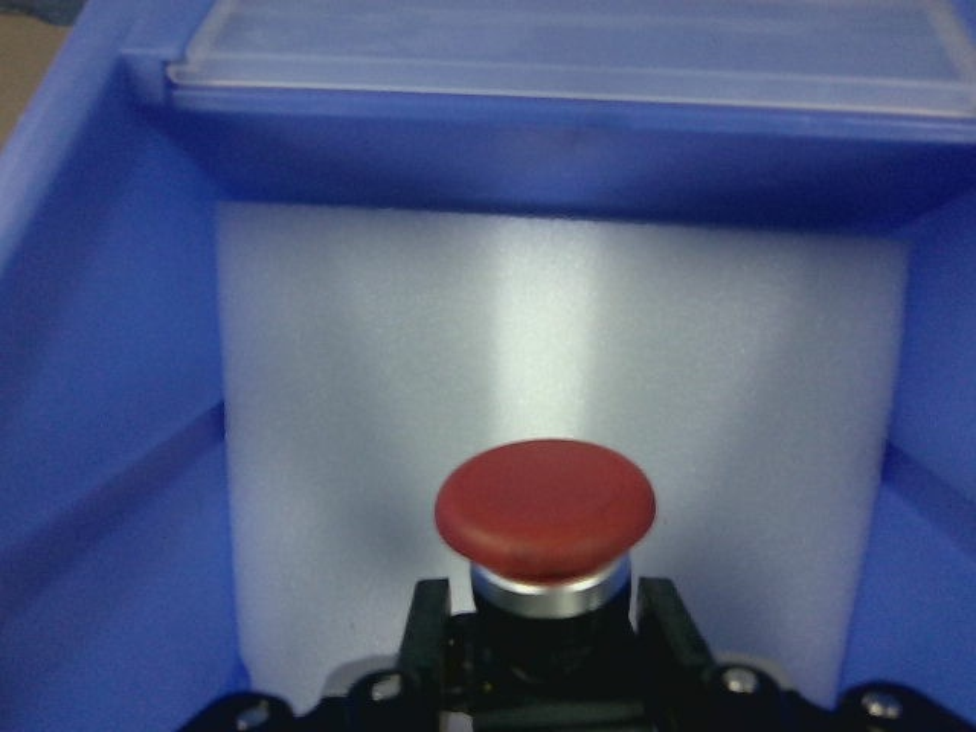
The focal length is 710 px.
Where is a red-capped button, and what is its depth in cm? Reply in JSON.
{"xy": [543, 511], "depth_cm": 12.4}
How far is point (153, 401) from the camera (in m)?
0.157
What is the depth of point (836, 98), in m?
0.136
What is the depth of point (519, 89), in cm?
13.6
